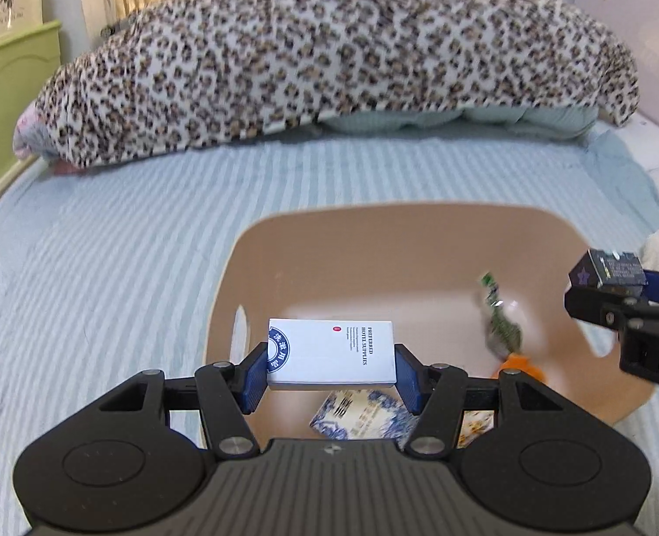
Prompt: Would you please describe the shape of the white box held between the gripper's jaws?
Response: Rectangular, like a flat box

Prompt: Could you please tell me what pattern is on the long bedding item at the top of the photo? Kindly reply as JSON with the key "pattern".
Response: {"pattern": "leopard print"}

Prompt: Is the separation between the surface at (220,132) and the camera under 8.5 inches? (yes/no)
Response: no

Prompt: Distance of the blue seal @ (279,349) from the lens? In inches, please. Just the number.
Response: 5.4

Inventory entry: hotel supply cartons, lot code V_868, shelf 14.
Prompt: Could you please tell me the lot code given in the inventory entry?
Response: V_868

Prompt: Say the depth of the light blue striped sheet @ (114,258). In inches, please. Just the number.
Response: 14.6

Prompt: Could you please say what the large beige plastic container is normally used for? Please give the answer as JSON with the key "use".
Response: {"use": "holding or carrying items"}

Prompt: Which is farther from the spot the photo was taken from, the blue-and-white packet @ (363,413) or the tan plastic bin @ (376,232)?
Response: tan plastic bin

